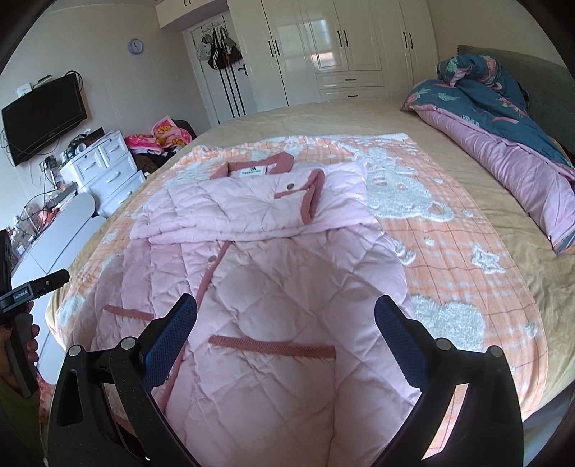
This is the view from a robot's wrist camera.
Question: camera to the spot at pixel (445,129) distance pls
[A] 92.7 cm
[B] 203.6 cm
[C] 137.4 cm
[D] 62.6 cm
Answer: D

Question: camera to the spot at pixel (125,158) distance pls
[A] 134.2 cm
[B] 239.6 cm
Answer: A

Question: camera to the bed at (323,118) distance pls
[A] 104.5 cm
[B] 68.9 cm
[C] 239.9 cm
[D] 158.3 cm
Answer: A

Question: camera to the orange checked blanket at (449,230) distance pls
[A] 30.0 cm
[B] 56.5 cm
Answer: A

Question: camera to the pink quilted coat at (280,287) distance pls
[A] 27.2 cm
[B] 12.8 cm
Answer: A

